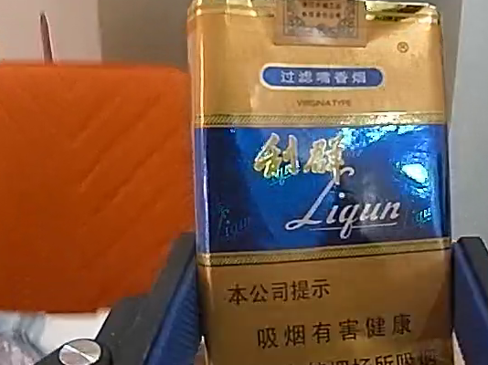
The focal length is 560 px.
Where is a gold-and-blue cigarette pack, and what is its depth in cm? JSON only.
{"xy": [318, 100], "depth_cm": 11.1}
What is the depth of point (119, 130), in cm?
62.8
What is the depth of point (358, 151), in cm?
11.0
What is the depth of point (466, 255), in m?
0.108
